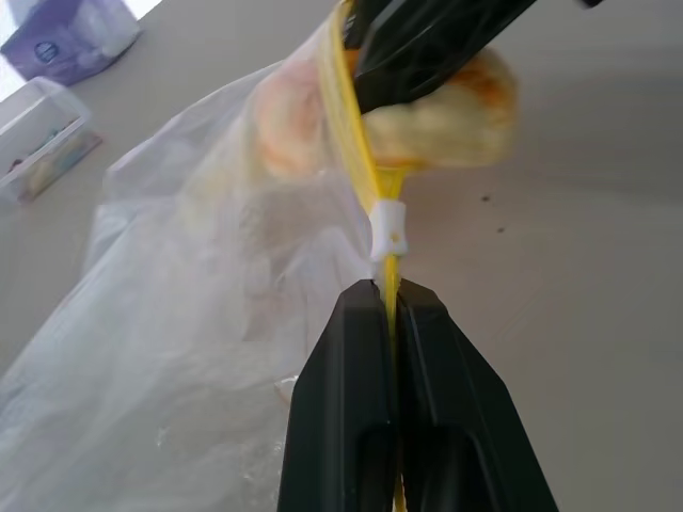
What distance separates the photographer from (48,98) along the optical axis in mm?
445

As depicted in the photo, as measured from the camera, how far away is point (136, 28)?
585mm

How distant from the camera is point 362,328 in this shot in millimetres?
72

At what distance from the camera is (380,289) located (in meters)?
0.09

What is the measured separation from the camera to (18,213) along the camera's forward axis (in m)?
0.39

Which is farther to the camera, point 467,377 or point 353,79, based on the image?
point 353,79

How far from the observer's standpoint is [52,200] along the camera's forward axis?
0.38 metres

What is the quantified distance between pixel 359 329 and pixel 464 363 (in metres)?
0.02

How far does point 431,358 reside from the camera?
0.07 meters

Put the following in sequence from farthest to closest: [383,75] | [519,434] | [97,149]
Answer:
[97,149] → [383,75] → [519,434]

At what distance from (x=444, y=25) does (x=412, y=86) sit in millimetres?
18

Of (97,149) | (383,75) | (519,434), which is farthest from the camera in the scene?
(97,149)

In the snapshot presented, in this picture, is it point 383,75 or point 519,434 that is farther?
point 383,75

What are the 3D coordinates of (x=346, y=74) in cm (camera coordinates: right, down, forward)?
(0.1, -5.0, 11.2)

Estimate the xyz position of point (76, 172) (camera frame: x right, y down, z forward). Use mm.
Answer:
(-250, -82, 393)

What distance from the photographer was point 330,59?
11.4 centimetres

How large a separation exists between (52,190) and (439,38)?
15.98 inches

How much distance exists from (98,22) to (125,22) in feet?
0.15

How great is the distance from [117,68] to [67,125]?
0.496ft

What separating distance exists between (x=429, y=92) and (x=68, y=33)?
596 mm

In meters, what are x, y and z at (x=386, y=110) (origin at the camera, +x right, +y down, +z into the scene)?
(0.013, -0.044, 0.125)

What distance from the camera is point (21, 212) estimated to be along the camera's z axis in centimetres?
38.5

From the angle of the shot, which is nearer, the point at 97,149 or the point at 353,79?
the point at 353,79
